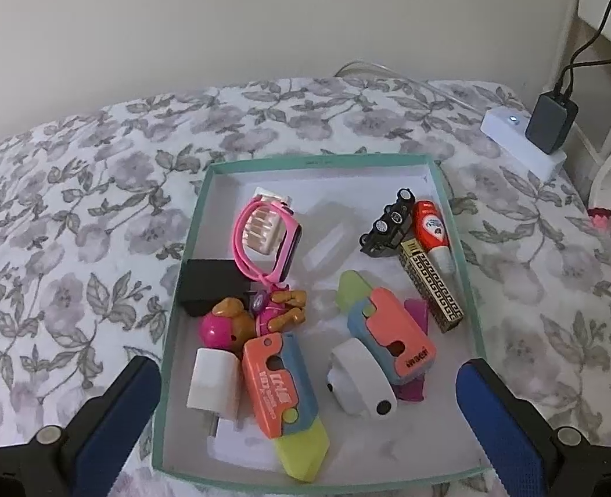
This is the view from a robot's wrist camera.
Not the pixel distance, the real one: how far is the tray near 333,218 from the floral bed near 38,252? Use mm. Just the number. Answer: 354
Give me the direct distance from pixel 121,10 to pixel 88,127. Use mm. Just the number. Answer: 207
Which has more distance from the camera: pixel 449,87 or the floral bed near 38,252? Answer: pixel 449,87
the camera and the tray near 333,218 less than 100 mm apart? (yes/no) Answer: no
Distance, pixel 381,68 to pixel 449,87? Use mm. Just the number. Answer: 113
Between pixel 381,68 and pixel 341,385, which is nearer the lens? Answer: pixel 341,385
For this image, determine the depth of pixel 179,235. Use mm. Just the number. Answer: 342
